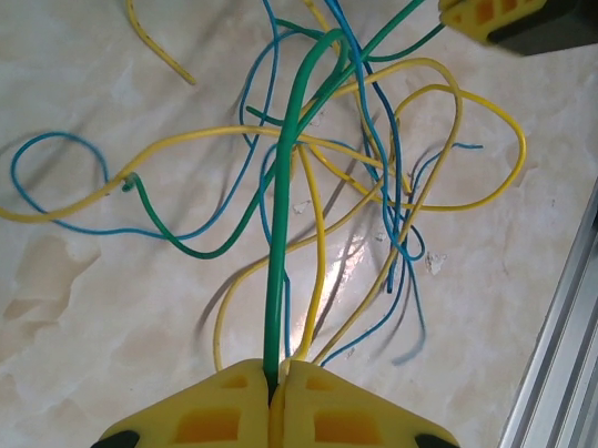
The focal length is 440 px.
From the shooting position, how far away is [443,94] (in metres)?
0.293

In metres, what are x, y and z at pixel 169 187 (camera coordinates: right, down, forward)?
(-0.063, -0.018, 0.210)

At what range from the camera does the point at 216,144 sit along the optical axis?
0.731ft

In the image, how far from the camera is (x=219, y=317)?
0.211m

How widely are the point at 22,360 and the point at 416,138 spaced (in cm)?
24.4

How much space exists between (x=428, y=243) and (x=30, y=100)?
22.8 centimetres

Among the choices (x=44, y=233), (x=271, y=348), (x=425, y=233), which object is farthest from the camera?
(x=425, y=233)

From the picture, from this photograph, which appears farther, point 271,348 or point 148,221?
point 148,221

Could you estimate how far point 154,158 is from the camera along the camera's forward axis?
209 mm

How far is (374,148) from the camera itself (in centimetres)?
26.4

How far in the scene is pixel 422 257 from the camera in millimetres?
271

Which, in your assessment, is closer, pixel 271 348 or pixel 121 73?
pixel 271 348

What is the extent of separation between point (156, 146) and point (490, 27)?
0.157 meters

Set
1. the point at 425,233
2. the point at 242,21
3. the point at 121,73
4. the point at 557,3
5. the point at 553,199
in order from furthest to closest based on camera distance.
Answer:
the point at 553,199 → the point at 425,233 → the point at 242,21 → the point at 121,73 → the point at 557,3

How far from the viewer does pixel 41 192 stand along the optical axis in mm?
186

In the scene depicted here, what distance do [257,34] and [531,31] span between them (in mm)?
135

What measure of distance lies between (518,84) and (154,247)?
28.3 cm

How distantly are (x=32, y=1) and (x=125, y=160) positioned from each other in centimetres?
8.3

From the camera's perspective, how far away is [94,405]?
0.609 ft

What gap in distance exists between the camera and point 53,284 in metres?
0.184

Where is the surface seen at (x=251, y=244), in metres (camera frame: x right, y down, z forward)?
(-0.025, 0.011, 0.225)

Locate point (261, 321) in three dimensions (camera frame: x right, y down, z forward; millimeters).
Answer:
(-19, 50, 223)

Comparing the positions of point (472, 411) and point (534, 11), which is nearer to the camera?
point (534, 11)
